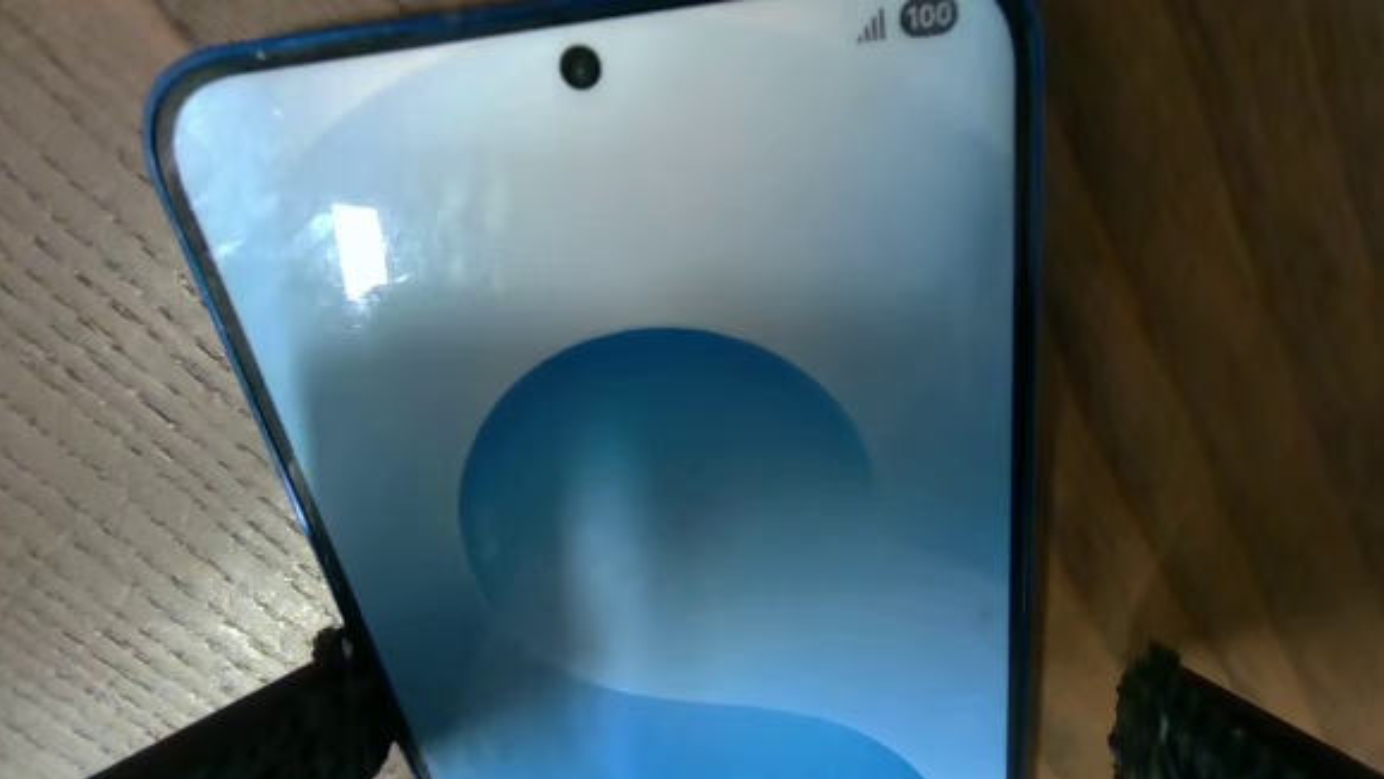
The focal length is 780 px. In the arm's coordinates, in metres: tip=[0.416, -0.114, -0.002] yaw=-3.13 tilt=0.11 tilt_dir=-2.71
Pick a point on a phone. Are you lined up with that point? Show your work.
Phone: pixel (608, 240)
Going straight down, the gripper lands at: (741, 706)
Offset right in the picture ≈ -0.012 m
Offset up in the picture ≈ 0.057 m
Picture right, in the arm's axes = (cos(yaw), sin(yaw)) = (cos(-3.13), sin(-3.13)) = (-1.000, -0.012)
Picture up, in the arm's axes = (-sin(yaw), cos(yaw)) = (0.012, -1.000)
Move = offset right · picture right + offset up · picture up = -0.012 · (-1.000, -0.012) + 0.057 · (0.012, -1.000) = (0.013, -0.057) m
Target = tip + move = (0.416, -0.114) + (0.013, -0.057) = (0.429, -0.171) m
Length of the move = √(0.013² + (-0.057)²) = 0.058 m
Lined up (within 0.02 m)? 0.058 ≥ 0.02, so no
